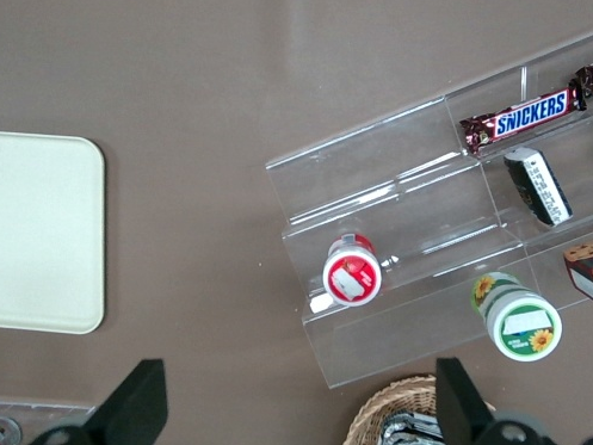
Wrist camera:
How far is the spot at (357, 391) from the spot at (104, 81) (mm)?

504 mm

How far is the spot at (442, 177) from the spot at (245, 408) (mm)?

396 mm

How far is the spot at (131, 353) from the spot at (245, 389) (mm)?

156 mm

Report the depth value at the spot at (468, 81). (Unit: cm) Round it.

53 cm

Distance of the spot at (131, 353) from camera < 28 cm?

no

